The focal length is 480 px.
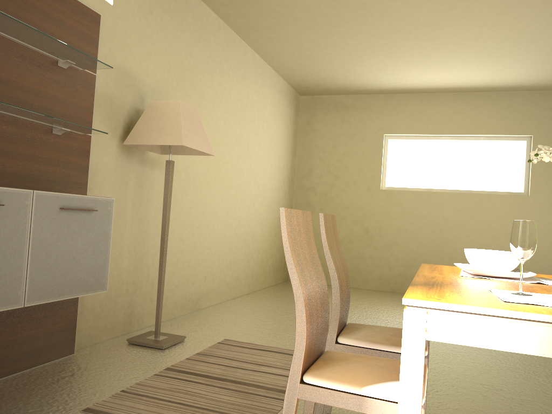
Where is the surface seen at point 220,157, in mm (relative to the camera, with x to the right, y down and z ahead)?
(-595, -526, 5099)

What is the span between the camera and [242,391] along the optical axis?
2.67 meters

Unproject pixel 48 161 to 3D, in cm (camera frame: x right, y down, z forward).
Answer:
(-135, -27, 284)

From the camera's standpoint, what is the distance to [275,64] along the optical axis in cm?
625

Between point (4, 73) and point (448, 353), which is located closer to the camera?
point (4, 73)

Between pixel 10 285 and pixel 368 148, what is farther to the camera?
pixel 368 148

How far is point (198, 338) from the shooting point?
12.3ft

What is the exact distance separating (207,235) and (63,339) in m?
2.07

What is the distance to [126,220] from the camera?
3646mm

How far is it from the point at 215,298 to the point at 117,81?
2.62m

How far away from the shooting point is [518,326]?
1.18 meters

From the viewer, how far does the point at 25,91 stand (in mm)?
2655

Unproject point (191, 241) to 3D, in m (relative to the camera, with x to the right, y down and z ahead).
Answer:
(-0.82, 0.33, 4.60)

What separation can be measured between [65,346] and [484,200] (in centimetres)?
578

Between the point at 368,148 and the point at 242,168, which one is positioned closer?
the point at 242,168

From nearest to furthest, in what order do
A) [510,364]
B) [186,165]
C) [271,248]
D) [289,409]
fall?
[289,409], [510,364], [186,165], [271,248]

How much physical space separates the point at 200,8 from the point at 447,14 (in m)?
2.33

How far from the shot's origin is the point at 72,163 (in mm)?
3025

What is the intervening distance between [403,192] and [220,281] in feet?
10.8

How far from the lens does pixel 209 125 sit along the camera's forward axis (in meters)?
4.83

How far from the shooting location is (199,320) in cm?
439

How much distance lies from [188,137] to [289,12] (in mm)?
2029

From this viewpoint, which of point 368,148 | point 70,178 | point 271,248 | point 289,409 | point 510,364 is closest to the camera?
point 289,409
